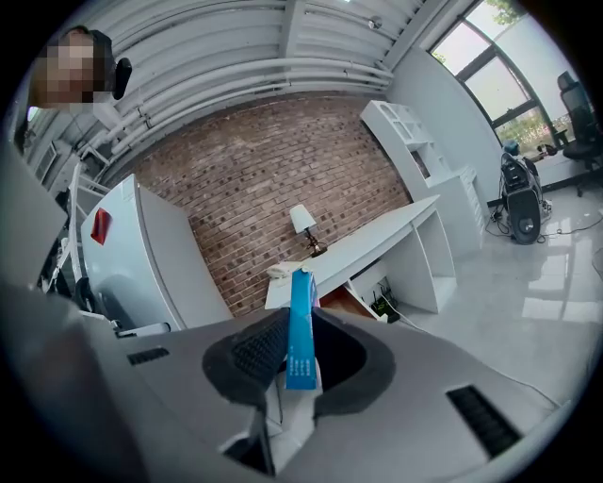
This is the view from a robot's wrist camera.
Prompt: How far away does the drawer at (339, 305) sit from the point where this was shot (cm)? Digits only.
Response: 64.7

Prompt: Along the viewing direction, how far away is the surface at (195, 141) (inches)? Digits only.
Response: 39.3

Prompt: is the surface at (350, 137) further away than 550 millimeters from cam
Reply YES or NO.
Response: YES

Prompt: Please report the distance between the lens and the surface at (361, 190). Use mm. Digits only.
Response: 1285

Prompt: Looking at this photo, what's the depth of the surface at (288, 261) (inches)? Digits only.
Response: 38.8

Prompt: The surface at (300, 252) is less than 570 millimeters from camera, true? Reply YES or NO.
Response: NO

